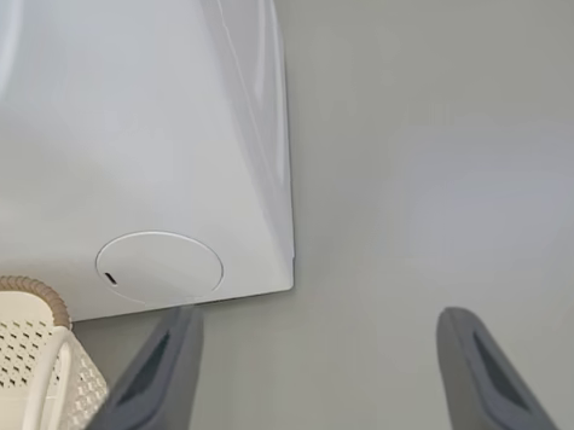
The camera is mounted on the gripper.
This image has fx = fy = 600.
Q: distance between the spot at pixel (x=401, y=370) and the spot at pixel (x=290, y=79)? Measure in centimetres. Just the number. 41.0
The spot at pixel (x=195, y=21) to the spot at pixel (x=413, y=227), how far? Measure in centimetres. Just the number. 32.0
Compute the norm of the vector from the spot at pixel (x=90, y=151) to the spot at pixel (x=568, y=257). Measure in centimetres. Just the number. 40.3
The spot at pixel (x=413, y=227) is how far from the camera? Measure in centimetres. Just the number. 57.3
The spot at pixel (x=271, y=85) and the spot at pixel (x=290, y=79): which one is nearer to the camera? spot at pixel (x=271, y=85)
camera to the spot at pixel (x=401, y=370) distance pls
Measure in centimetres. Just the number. 48.2
